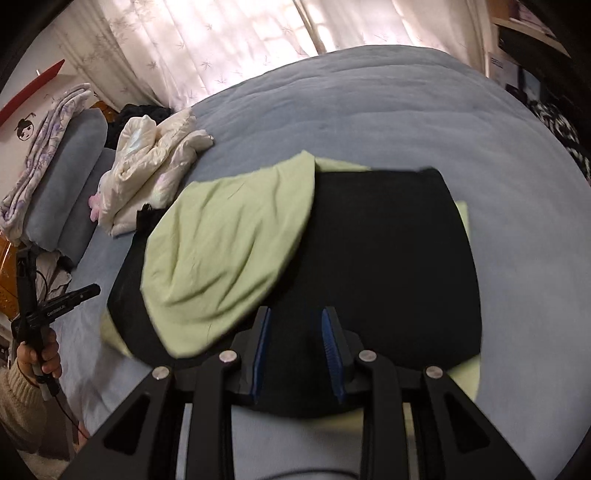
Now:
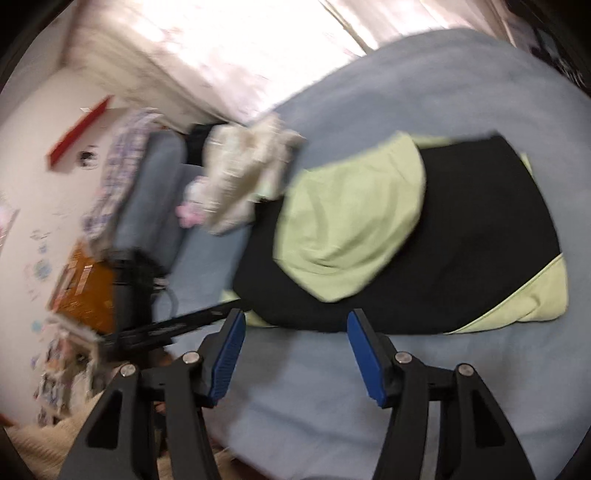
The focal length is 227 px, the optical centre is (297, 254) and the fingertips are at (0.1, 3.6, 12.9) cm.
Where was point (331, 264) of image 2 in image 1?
[176, 312]
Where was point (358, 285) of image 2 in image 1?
[199, 346]
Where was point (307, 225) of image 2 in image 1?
[163, 256]
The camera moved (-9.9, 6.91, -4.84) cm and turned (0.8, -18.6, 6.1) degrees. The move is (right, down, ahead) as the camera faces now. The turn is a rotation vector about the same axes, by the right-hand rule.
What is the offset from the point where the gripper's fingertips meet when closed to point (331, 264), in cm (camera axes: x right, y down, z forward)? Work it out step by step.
Same point in image 1: (176, 312)
Lens distortion: too large to triangulate
Depth ~ 32.1 cm
Right of the camera = (x - centre x) * depth / focal length = (331 - 297) * 32.1 / 227 = 4.8 cm
Down from the camera = (y - centre y) * depth / focal length = (264 - 254) * 32.1 / 227 = 1.4 cm
Offset = (right, down, depth) - fingertips = (4.8, 1.4, 32.1) - (0.1, 3.6, 12.9) = (4.7, -2.2, 19.2) cm
Between the fingers? no
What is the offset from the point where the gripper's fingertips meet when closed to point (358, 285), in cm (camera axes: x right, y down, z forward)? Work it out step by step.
Same point in image 1: (199, 346)
Lens distortion: too large to triangulate
Depth ~ 28.4 cm
Right of the camera ~ 7.9 cm
Down from the camera ~ 3.9 cm
Offset = (right, down, depth) - fingertips = (7.9, 3.9, 28.4) - (0.1, 3.6, 12.9) = (7.8, 0.3, 15.5) cm
Between the fingers? no
